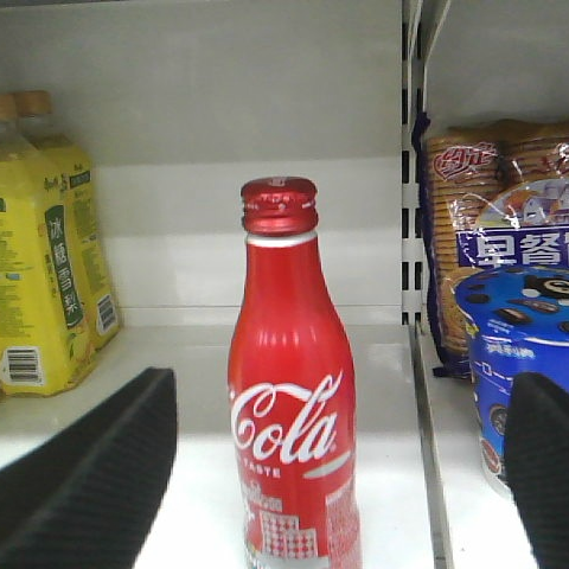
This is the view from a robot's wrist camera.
the blue cup at (554, 344) left/right from fingers - Right: 0.092 meters.
the biscuit pack at (554, 236) lateral displacement from the fingertips - Right: 0.145 meters.
fingertip advance needed to reach the biscuit pack at (554, 236) - 0.281 meters.
